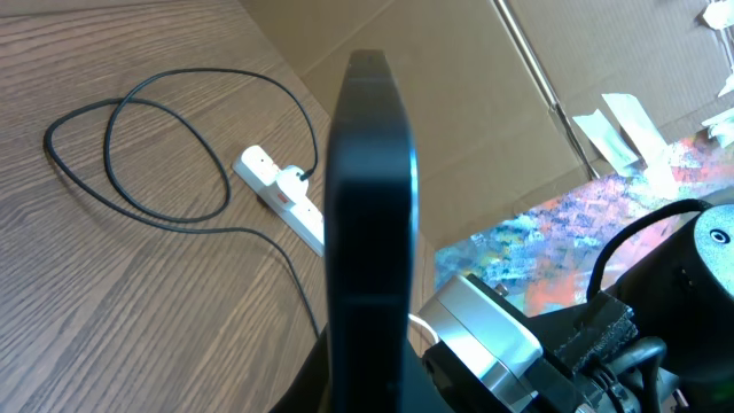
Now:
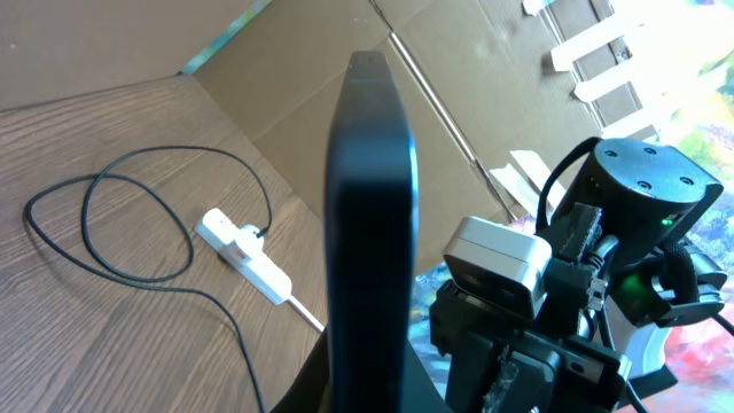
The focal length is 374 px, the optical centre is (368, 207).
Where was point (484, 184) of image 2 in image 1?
[563, 133]
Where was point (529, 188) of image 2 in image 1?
[619, 141]
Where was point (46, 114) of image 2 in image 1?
[66, 24]
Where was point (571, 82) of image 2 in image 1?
[701, 2]
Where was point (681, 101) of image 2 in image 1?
out of view
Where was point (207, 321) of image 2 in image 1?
[243, 270]
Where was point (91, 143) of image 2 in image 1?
[117, 62]
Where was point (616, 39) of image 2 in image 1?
out of view
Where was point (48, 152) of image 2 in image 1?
[67, 67]
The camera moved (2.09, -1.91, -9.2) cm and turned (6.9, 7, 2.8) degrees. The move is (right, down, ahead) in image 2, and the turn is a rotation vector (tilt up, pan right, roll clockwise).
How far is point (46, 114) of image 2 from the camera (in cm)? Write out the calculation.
In image 1: (66, 24)
Lens distortion: small
Without the rotation = (66, 24) rotated by (-6.9, -7, -2.8) degrees = (-8, 76)
Shift in x = -8 - 46 = -54 px
Pixels from centre = -8 - 368 = -376 px
Depth = (focal length × move right - pixels from centre × move ahead) / shift = (374 × 2.09 - (-376) × (-9.2)) / (-54) = (781.66 - 3459.2) / (-54) = -2677.54 / (-54) = 49.6 cm
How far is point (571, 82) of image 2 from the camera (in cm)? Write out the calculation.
In image 1: (701, 2)
Lens distortion: small
Without the rotation = (701, 2) rotated by (-6.9, -7, -2.8) degrees = (604, 60)
Shift in x = 604 - 571 = 33 px
Pixels from centre = 604 - 368 = 236 px
Depth = (focal length × move right - pixels from centre × move ahead) / shift = (374 × 2.09 - 236 × (-9.2)) / 33 = (781.66 - (-2171.2)) / 33 = 2952.86 / 33 = 89.5 cm
